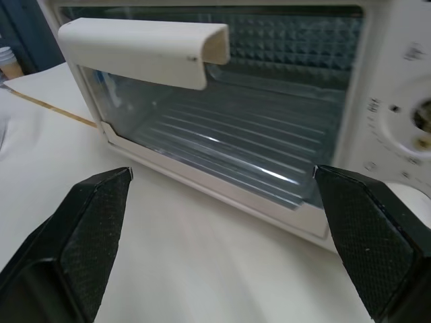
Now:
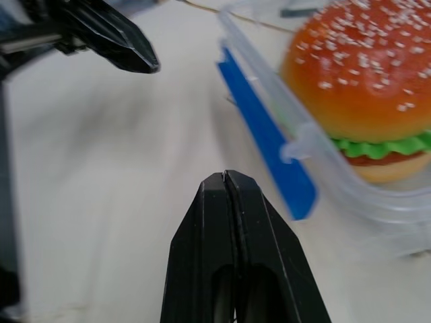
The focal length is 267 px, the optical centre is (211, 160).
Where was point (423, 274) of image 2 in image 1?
out of view
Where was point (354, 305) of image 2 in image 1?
out of view
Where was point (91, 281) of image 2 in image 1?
out of view
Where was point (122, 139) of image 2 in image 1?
out of view
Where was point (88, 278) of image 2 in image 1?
out of view
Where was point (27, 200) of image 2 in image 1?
out of view
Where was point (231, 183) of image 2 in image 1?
on the gripper
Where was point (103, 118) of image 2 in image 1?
out of view
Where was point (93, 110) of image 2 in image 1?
out of view
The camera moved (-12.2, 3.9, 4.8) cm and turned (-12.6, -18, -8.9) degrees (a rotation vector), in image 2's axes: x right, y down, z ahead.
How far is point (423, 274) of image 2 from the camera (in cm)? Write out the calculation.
Match in image 1: out of view, so can't triangulate
Estimated depth ≈ 14.3 cm
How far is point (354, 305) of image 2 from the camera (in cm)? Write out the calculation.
Match in image 1: out of view, so can't triangulate
Estimated depth ≈ 14.2 cm
